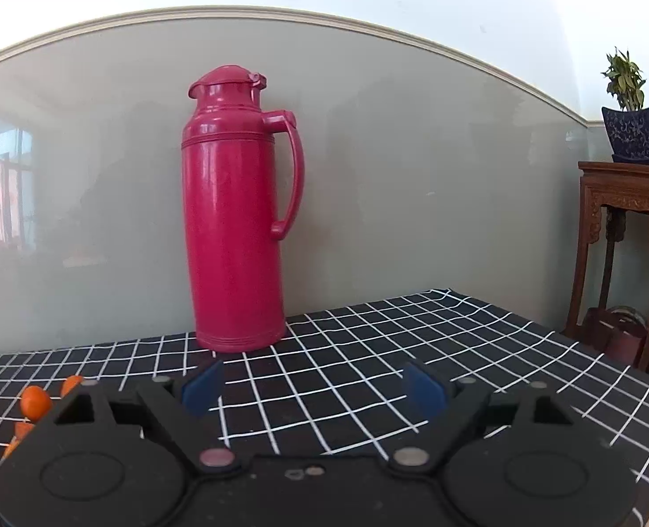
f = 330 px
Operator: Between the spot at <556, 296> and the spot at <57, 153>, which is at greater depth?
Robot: spot at <556, 296>
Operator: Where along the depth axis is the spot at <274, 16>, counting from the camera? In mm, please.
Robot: 467
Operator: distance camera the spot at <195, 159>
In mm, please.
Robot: 384
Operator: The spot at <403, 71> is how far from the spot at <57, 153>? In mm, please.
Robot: 656
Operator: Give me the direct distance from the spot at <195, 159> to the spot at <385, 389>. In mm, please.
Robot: 355
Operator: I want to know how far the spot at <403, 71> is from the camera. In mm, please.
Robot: 580
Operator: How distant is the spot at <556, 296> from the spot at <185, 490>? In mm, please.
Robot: 1195
